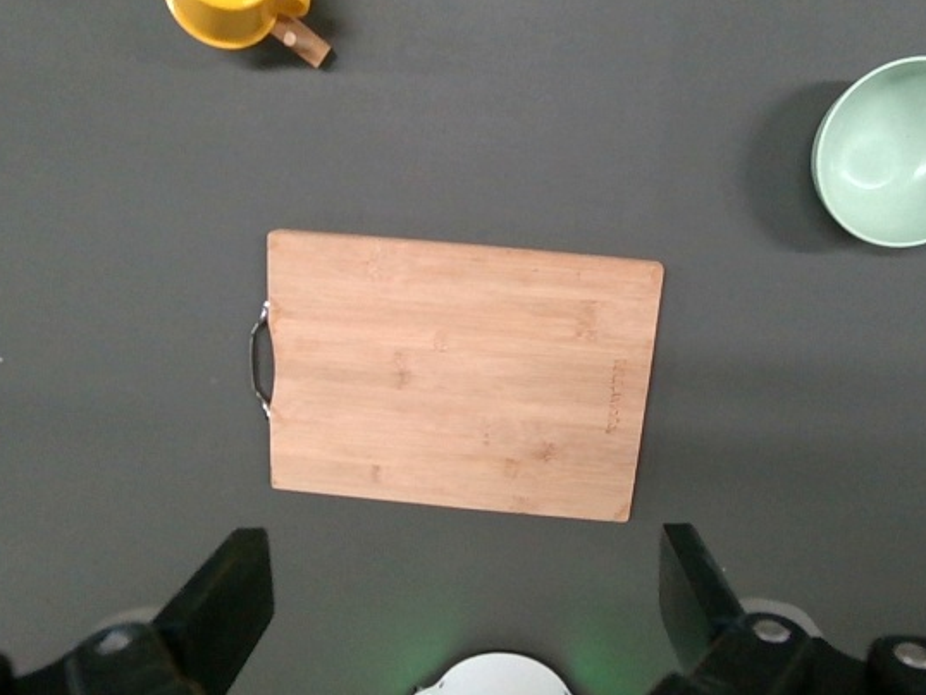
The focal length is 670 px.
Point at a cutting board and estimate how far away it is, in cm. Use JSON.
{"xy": [453, 374], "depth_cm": 57.6}
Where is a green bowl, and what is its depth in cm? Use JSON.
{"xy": [907, 159], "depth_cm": 51.6}
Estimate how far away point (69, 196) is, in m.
0.57
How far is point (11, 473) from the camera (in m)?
0.63
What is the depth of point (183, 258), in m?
0.57
